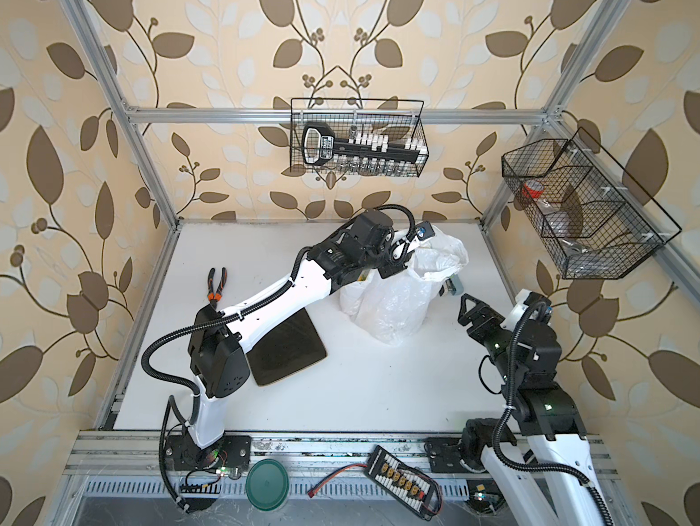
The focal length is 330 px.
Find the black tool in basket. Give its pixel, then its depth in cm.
(320, 147), 86.6 cm
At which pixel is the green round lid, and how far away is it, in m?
(267, 480), 0.631 m
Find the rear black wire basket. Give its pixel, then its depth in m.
(389, 145), 0.831 m
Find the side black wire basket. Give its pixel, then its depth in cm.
(594, 224), 74.8 cm
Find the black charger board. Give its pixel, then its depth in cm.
(412, 489), 69.6 cm
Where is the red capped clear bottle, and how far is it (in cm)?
(533, 188), 89.5 cm
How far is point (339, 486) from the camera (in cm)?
71.6
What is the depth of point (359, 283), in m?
0.783
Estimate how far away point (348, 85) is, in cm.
88.7
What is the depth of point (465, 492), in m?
0.709
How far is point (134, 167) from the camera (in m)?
1.041
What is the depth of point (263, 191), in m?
1.171
